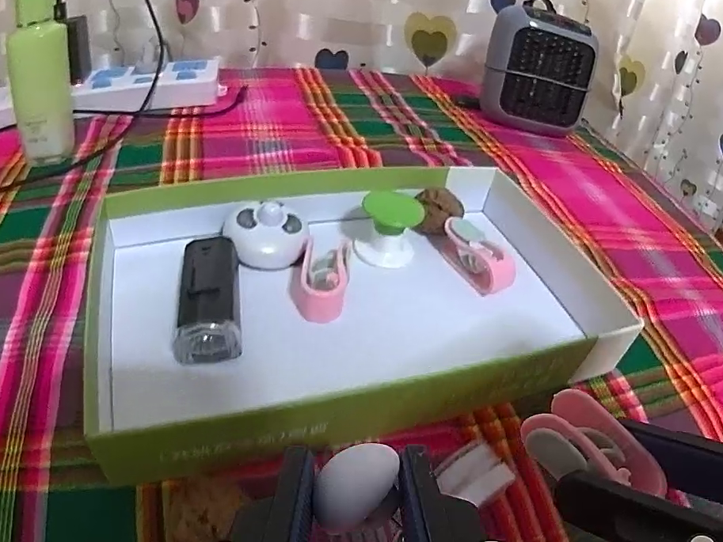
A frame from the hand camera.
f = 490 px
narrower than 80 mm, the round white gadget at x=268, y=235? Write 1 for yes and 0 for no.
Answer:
1
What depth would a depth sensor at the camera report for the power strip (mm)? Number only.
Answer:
377
